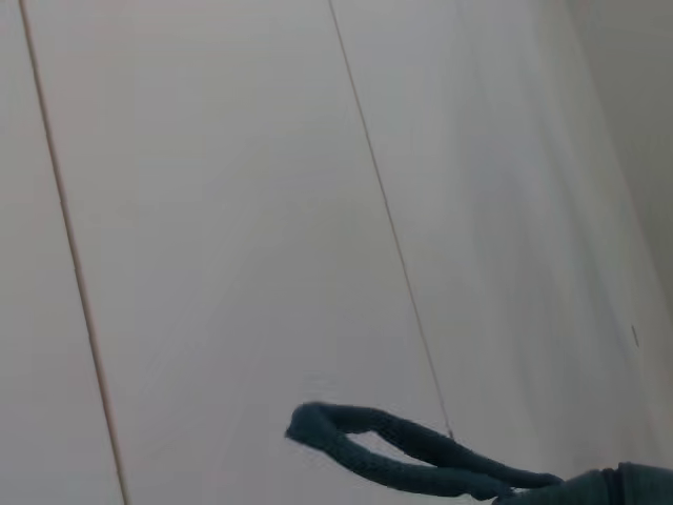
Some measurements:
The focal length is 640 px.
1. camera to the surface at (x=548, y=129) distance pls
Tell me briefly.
Looks like 47.9 in.
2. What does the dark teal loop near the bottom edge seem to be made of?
It looks like a textured, cord-like or fabric material, though the blur makes it hard to be certain.
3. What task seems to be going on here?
No clear task can be made out, as the view shows only a pale panelled surface and a dark looped object.
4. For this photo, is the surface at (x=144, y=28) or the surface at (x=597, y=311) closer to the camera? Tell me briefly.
The surface at (x=144, y=28), I think.
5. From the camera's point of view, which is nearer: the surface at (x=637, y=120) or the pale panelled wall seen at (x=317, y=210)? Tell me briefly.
The pale panelled wall seen at (x=317, y=210) is closer to the camera.
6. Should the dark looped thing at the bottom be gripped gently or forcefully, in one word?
Gently
